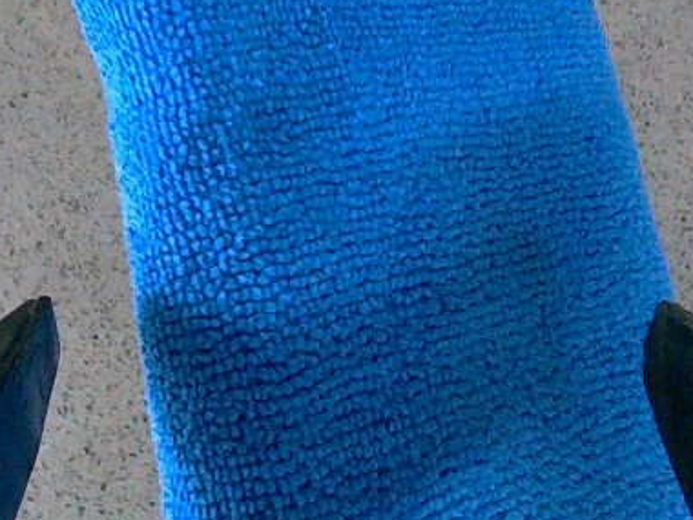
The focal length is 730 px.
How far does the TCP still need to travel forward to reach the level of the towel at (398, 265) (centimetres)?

1.0 cm

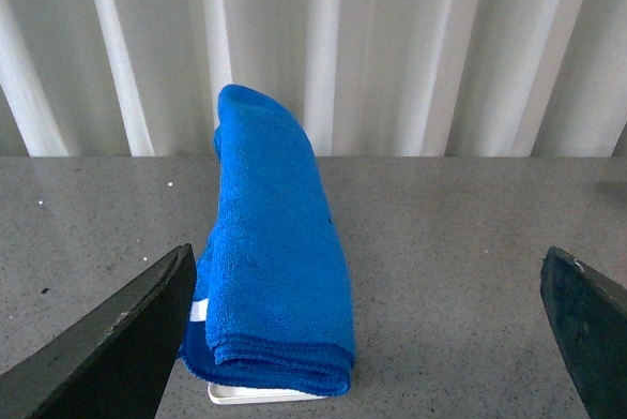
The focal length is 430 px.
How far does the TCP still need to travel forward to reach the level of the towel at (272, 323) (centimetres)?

10.9 cm

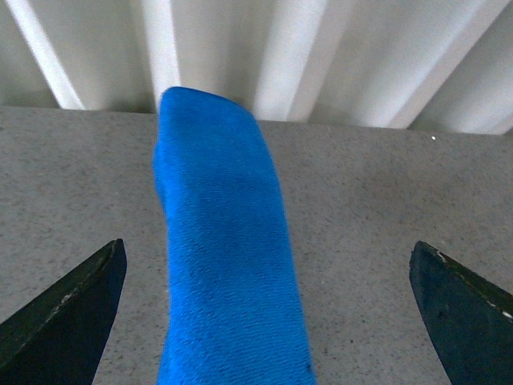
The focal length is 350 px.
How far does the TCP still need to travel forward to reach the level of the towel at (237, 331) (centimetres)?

6.9 cm

